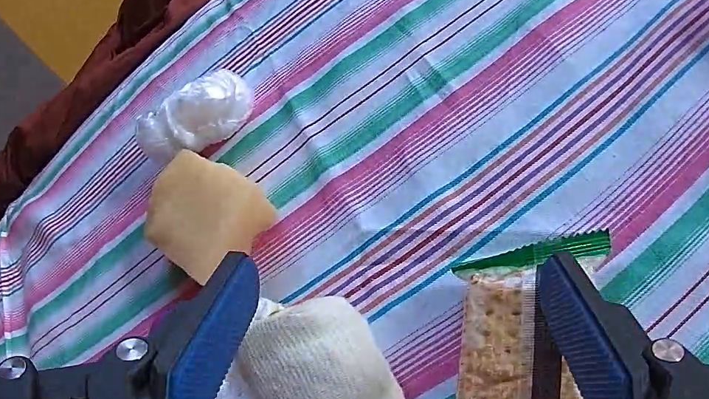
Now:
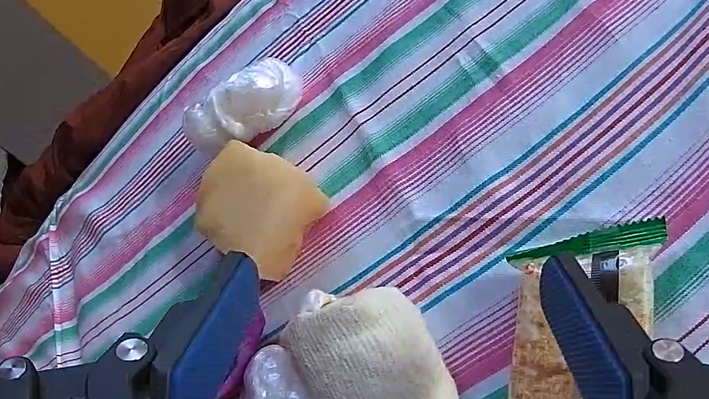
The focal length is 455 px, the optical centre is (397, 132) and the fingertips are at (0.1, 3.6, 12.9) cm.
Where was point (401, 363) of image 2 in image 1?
[350, 372]
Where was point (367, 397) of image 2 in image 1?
out of view
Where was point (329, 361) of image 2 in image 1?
[278, 369]
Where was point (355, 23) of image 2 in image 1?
[308, 37]
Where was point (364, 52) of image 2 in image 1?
[316, 66]
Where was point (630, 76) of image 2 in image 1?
[576, 94]
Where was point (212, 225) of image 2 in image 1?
[162, 235]
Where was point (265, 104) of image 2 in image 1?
[217, 114]
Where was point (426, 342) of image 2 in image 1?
[374, 351]
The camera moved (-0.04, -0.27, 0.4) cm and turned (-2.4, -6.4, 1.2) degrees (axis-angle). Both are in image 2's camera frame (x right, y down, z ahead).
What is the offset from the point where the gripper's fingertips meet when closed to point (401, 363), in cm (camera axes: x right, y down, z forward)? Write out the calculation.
Match in image 1: (350, 372)
Lens distortion: significant, but it mostly cancels in the depth
Corrected for the turn = (350, 372) rotated by (2.4, 6.4, -1.2) degrees = (406, 347)
Parallax in y = 347 − 363 = -16 px
Pixels from centre = 347 − 132 = 215 px
Depth = (focal length × move down − pixels from centre × move ahead) ÷ parallax = (455 × (-0.27) − 215 × 0.4) ÷ (-16) = (-122.85 − 86) ÷ (-16) = -208.85 ÷ (-16) = 13.1 cm
Right of the camera ≈ 0.1 cm
Down from the camera ≈ 7.3 cm
From the fingertips = (right, down, depth) − fingertips = (0.1, 7.3, 13.1) − (0.1, 3.6, 12.9) = (0.0, 3.7, 0.2) cm
If I closed now, would that point be between the fingertips? no
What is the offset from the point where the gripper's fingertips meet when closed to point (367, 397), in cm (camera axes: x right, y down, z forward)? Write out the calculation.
Match in image 1: out of view, so can't triangulate
Depth ≈ 13.5 cm
Right of the camera ≈ -1.0 cm
Down from the camera ≈ 9.0 cm
From the fingertips = (right, down, depth) − fingertips = (-1.0, 9.0, 13.5) − (0.1, 3.6, 12.9) = (-1.1, 5.4, 0.6) cm
If I closed now, would that point be between the fingertips? no
